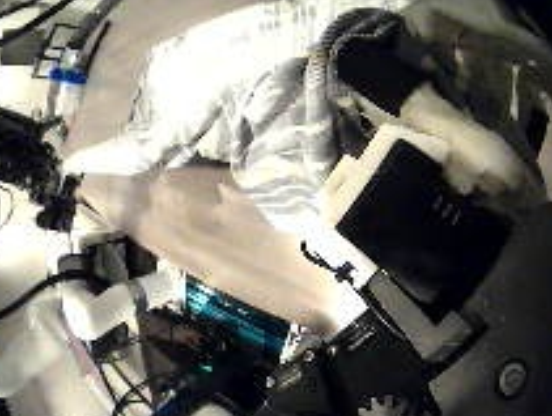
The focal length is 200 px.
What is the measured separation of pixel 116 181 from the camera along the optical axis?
49.3 centimetres

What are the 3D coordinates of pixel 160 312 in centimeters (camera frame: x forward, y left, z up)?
(50.7, 36.6, -32.9)

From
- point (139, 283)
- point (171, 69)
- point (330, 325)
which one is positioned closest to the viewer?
point (330, 325)

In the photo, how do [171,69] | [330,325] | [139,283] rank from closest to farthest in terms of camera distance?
[330,325] → [171,69] → [139,283]

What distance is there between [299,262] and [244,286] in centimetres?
11.6

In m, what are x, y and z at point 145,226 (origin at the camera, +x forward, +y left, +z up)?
(0.442, 0.336, -0.038)

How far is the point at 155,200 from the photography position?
1.376ft

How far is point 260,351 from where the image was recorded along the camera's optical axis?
0.43 metres

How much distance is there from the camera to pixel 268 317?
1.391 feet

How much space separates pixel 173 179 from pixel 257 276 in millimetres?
270

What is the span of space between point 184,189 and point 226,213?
4.54 inches

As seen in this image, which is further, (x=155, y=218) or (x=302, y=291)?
(x=155, y=218)

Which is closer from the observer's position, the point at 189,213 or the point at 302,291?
the point at 302,291

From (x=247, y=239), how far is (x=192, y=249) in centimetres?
13.8

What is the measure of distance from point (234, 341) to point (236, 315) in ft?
0.29

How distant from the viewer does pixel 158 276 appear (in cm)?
47.1

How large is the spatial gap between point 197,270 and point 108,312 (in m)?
0.24

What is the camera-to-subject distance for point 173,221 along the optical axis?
39.8cm

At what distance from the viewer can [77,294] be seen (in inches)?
10.89

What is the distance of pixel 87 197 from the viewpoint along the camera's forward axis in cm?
60.6

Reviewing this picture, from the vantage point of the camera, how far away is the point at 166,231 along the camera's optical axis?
1.344 feet

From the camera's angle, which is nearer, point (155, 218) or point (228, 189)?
point (228, 189)

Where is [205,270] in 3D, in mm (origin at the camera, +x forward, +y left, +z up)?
(371, 143, -126)
